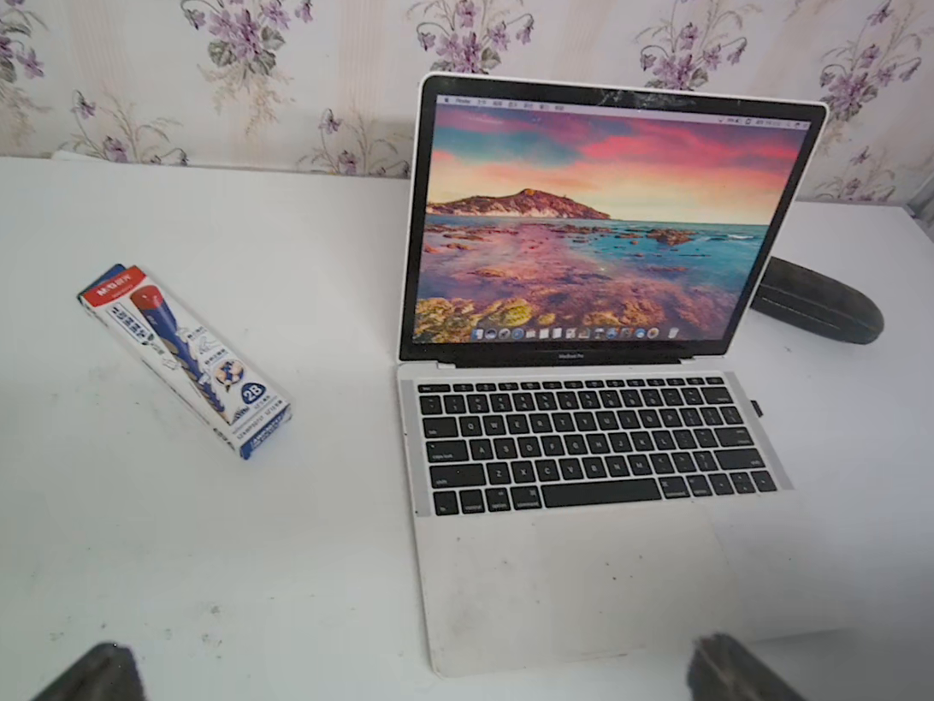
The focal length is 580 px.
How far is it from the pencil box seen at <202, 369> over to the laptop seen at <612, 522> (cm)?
31.7
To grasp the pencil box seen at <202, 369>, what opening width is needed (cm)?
5.1
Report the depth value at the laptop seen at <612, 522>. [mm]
414
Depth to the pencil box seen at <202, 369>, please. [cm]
42.8
